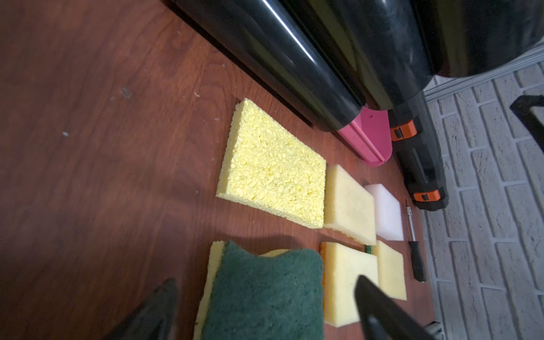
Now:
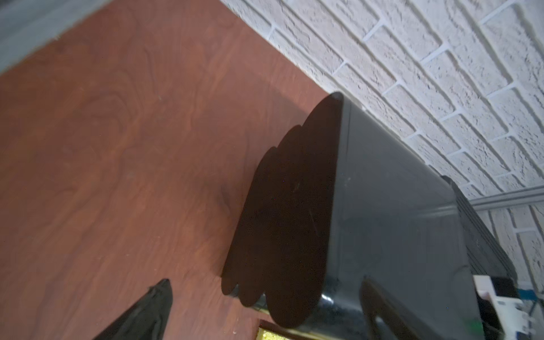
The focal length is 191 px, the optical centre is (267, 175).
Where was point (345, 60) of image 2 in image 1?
out of view
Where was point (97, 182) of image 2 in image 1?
out of view
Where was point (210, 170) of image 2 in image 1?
out of view
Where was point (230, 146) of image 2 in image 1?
out of view
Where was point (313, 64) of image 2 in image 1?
out of view
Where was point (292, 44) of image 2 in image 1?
out of view
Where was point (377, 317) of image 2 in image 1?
on the gripper
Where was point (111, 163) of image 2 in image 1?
out of view
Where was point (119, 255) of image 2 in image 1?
out of view
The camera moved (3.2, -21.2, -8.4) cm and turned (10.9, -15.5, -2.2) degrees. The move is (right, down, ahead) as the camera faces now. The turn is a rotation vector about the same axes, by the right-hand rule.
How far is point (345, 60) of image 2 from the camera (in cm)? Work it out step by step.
In image 1: out of view, so can't triangulate
Depth ≈ 46.9 cm
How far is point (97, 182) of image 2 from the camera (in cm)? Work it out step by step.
In image 1: out of view, so can't triangulate
Depth ≈ 21.8 cm
